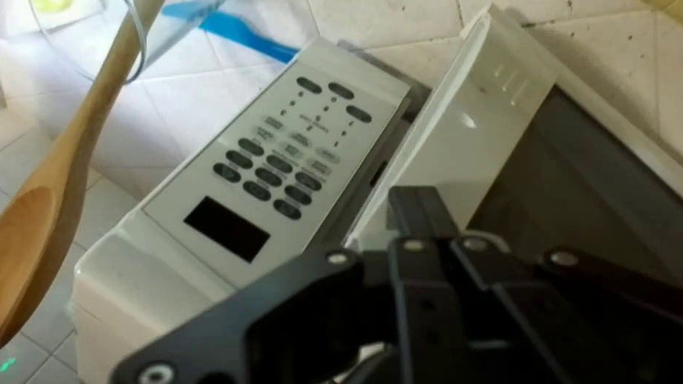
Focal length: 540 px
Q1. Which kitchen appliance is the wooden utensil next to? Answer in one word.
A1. Microwave

Q2. What is the distance between the camera and the point at (432, 220) (centimetres)? Digits only.
A2. 14.5

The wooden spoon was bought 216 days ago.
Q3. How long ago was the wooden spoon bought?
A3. The wooden spoon was bought 216 days ago.

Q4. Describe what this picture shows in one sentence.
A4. A black gripper is in front of a white microwave with its door ajar, with a wooden spoon and a blue object nearby against a tiled background.

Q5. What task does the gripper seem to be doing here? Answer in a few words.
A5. Opening or closing a microwave door

